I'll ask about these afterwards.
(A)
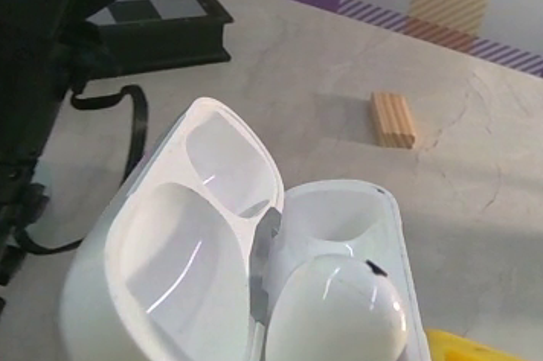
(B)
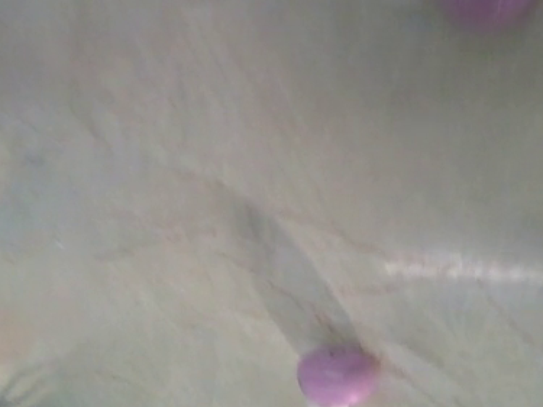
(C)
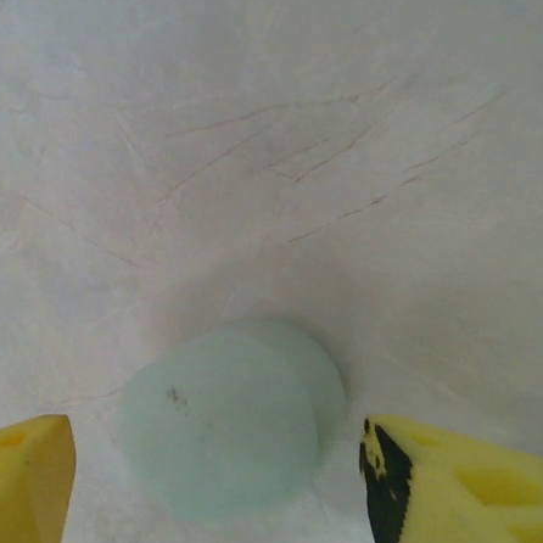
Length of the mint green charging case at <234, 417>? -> I'd say 5.9 cm.
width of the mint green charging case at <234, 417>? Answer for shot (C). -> 3.9 cm wide.
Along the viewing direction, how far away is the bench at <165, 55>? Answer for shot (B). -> It's about 16.2 cm away.
